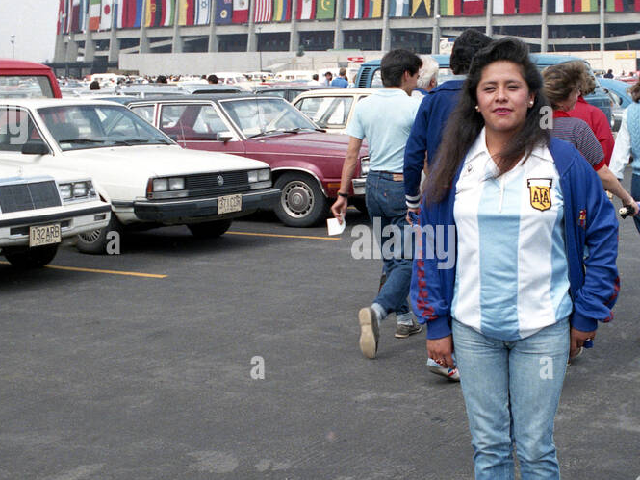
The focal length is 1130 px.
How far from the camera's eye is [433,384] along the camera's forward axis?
6.55 metres

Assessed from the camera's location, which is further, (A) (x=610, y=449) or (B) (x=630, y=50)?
(B) (x=630, y=50)

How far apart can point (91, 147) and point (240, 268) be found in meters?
2.57

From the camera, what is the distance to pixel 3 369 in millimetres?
7120

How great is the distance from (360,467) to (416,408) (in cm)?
104

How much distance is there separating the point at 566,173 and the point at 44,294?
6.88 metres

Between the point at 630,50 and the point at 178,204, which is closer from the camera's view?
the point at 178,204

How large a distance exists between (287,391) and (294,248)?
570 centimetres

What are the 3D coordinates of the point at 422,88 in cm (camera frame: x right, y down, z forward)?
(79, -115, 859)

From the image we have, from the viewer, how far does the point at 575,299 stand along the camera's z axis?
3.72 m

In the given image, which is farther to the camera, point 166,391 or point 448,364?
point 166,391

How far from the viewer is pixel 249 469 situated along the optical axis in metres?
5.11

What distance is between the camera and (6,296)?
971cm

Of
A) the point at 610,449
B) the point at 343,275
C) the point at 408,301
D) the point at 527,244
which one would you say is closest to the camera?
the point at 527,244

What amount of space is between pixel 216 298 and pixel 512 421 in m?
5.71

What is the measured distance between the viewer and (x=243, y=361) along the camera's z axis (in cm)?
716

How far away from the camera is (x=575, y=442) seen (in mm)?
5336

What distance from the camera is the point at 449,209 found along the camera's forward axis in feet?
12.4

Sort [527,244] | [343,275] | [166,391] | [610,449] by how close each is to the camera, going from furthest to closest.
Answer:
1. [343,275]
2. [166,391]
3. [610,449]
4. [527,244]

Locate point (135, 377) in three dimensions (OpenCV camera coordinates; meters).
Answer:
(-1.10, 0.83, 6.82)

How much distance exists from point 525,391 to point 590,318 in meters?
0.32

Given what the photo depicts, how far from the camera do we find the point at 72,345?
7.73 meters

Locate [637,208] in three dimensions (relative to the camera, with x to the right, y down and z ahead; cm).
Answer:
(211, -21, 737)
